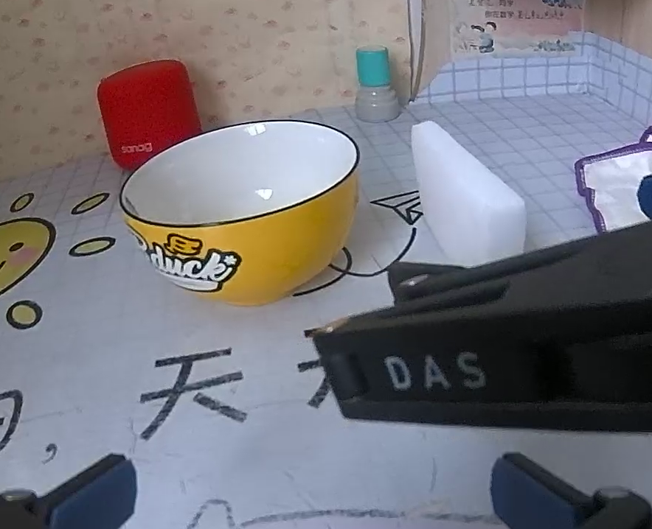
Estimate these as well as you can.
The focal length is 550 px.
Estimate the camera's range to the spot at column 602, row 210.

It's about 286 millimetres away.

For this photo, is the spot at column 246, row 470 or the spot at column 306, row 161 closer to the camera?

It's the spot at column 246, row 470.

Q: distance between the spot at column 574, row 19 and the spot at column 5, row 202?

About 544 millimetres apart.

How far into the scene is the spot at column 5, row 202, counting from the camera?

Estimated at 418 millimetres.

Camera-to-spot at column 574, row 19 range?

The depth is 445 millimetres.

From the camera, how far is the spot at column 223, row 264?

217 millimetres.

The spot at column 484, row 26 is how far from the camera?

The spot at column 484, row 26 sits about 442 millimetres away.

